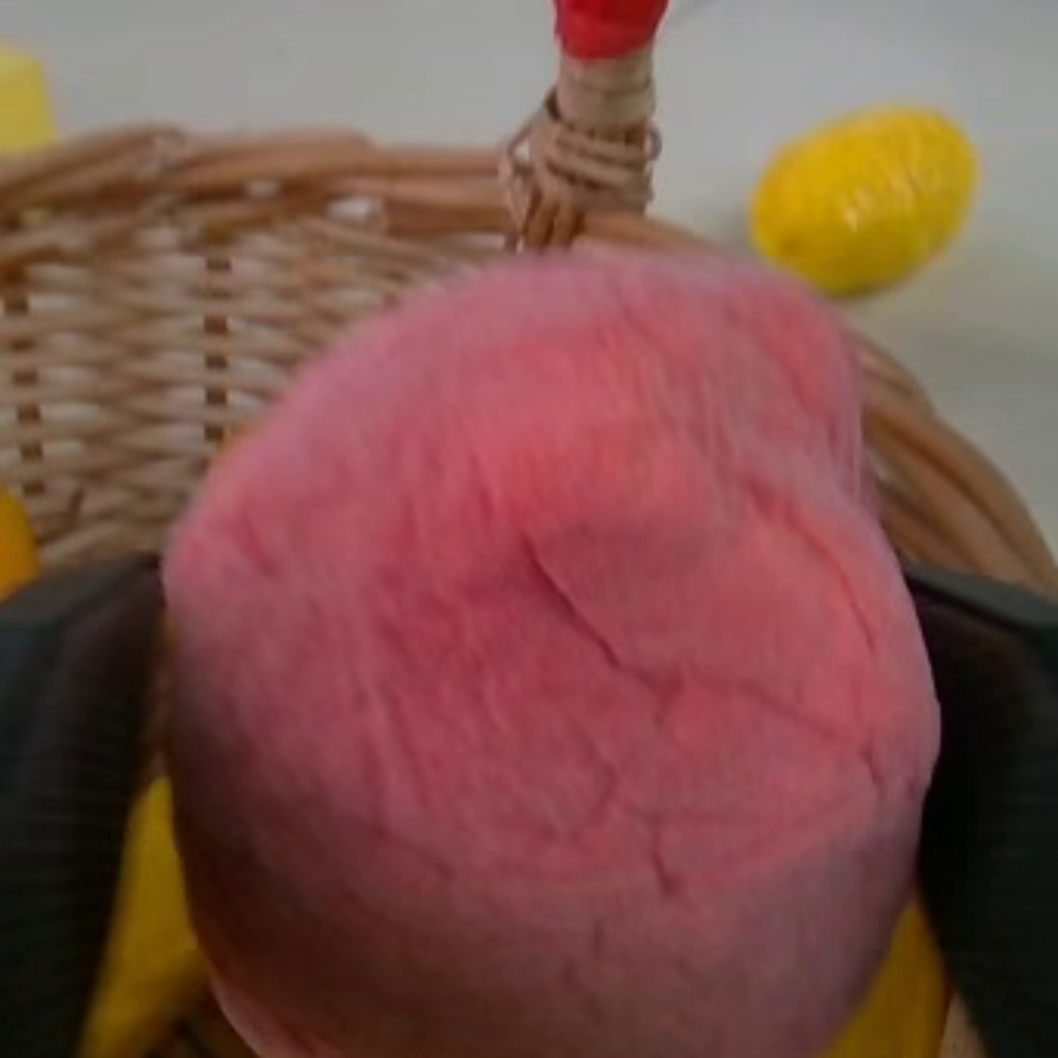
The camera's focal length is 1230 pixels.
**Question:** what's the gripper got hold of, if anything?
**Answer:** it's holding a big, soft-looking pink object with creases in it.

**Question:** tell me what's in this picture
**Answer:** a black gripper holds a wrinkled pink object over a wicker basket with some yellow things in it, and a yellow lemon-like object sits on the pale surface behind.

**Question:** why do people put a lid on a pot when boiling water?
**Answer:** the lid traps heat so the water boils faster.

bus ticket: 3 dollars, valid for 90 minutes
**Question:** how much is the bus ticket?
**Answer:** 3 dollars

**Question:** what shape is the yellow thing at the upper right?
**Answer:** oval, a bit like an egg

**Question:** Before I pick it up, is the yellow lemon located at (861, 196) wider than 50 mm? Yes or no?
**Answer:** Yes

